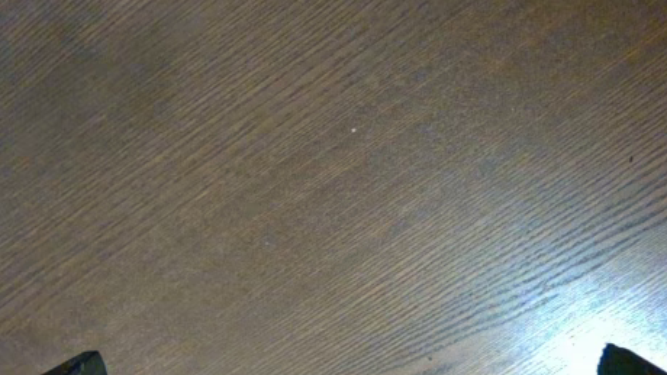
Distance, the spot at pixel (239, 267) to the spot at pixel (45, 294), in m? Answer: Roughly 0.116 m.
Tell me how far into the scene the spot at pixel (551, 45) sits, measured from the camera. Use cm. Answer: Estimated at 26.7 cm.
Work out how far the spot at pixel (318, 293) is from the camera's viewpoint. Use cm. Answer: 27.4 cm.
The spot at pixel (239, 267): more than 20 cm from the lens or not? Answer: Yep
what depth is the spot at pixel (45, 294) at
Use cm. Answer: Maybe 27.3 cm.
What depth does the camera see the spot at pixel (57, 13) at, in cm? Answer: The depth is 26.7 cm.
